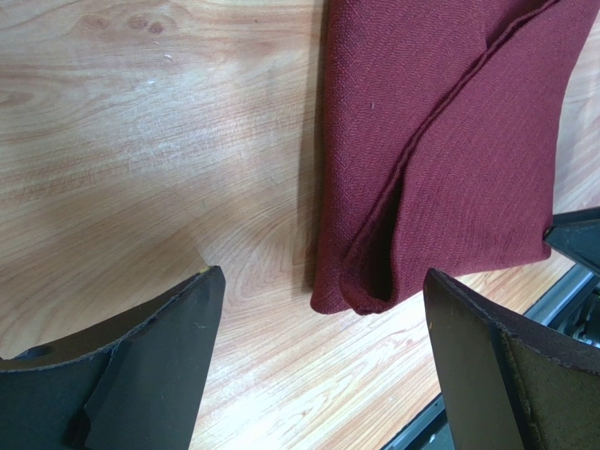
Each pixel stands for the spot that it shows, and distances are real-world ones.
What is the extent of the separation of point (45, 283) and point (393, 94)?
156 millimetres

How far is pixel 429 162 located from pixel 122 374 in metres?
0.18

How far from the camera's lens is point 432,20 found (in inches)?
7.56

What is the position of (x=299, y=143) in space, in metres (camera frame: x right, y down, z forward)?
(0.000, -0.034, 0.169)

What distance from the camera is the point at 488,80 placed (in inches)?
8.87

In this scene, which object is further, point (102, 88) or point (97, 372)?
point (102, 88)

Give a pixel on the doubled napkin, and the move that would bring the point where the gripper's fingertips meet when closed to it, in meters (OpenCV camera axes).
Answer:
(445, 159), offset (0.071, -0.056, 0.069)

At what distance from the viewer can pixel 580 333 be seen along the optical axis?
1.529 feet

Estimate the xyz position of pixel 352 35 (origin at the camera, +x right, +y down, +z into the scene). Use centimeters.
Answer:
(2.1, -7.7, 16.4)

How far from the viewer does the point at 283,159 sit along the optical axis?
0.546 feet

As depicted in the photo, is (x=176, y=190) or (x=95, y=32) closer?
(x=95, y=32)

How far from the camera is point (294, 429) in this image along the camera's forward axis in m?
0.21

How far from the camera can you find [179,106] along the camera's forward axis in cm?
13.6

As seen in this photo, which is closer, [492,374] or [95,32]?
[492,374]

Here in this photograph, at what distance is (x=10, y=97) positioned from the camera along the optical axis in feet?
0.36

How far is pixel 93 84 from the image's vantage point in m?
0.12

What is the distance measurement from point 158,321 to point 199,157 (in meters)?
0.07

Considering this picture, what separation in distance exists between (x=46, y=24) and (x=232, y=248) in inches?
3.57
